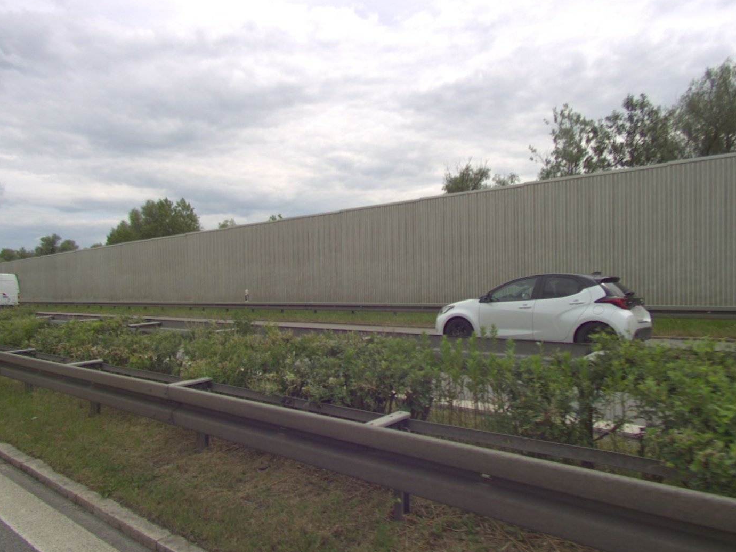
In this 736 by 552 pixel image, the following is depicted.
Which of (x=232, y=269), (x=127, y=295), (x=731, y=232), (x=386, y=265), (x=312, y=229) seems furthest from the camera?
(x=127, y=295)

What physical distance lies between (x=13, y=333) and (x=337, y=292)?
597 inches

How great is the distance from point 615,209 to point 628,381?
46.9 feet

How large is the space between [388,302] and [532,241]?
515cm

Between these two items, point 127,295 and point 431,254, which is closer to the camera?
point 431,254

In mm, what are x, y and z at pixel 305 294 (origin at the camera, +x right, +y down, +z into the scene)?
(-2878, 799, 23921)

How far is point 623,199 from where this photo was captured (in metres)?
15.8

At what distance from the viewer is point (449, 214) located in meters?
19.3

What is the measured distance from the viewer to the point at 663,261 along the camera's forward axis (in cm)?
1515

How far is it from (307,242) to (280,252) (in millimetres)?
1812

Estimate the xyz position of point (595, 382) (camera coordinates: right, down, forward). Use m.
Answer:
(1.30, 0.60, 3.13)

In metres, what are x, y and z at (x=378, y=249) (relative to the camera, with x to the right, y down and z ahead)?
(0.37, -1.05, 21.31)

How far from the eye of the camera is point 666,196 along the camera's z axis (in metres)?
15.1

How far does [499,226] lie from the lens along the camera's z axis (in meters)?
18.1

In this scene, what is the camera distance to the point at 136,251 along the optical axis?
111ft

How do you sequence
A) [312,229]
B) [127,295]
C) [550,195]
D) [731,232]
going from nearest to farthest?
1. [731,232]
2. [550,195]
3. [312,229]
4. [127,295]

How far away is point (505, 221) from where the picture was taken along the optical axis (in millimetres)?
17947

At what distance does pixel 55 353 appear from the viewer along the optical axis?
30.7ft

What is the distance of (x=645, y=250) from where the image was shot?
15433 millimetres

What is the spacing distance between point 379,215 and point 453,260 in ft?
12.3

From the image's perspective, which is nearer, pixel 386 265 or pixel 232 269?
pixel 386 265

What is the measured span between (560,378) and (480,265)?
15.8 meters

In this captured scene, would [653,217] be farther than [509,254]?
No
